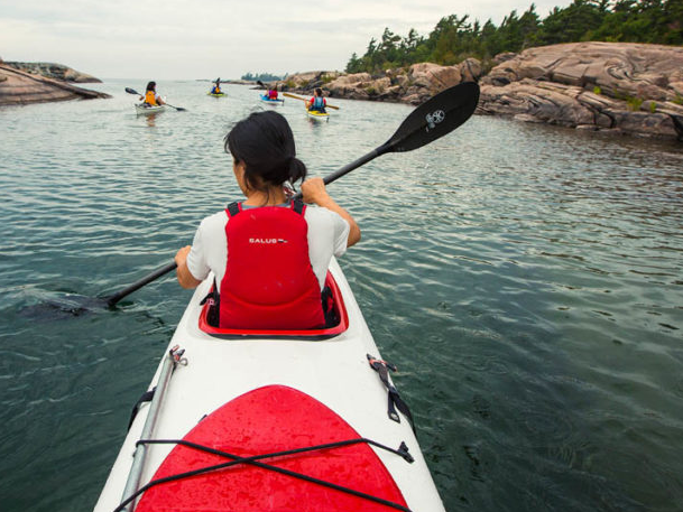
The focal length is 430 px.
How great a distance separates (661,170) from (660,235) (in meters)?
10.2

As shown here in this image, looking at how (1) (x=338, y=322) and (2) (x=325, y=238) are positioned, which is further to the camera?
(1) (x=338, y=322)

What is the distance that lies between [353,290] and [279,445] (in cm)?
422

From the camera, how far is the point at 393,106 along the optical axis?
52.9 meters

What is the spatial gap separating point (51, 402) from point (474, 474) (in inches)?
140

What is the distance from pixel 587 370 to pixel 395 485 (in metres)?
3.81

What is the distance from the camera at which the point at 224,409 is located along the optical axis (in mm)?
2237

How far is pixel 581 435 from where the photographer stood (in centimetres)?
417

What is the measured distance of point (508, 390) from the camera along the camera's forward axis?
15.2 ft

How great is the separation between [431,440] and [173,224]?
624cm

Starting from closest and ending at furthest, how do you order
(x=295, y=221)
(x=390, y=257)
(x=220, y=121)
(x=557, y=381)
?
(x=295, y=221), (x=557, y=381), (x=390, y=257), (x=220, y=121)

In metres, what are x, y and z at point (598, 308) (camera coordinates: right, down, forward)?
(3.31, 0.64, 6.44)

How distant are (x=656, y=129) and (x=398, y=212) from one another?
27393 mm

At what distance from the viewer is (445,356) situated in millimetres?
5055

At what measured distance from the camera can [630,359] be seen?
539cm

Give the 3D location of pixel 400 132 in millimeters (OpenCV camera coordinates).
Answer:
(670, -1500, 5201)

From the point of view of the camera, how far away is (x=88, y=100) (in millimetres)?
39050

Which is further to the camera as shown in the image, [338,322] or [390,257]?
[390,257]

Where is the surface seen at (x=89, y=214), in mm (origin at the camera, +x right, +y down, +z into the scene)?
(-5248, -853, 8182)

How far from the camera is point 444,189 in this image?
12.8m

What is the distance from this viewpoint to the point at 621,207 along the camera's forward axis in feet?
39.7

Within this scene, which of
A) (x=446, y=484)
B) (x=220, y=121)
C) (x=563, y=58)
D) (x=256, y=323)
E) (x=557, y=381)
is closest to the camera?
(x=256, y=323)

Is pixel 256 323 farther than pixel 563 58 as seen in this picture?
No
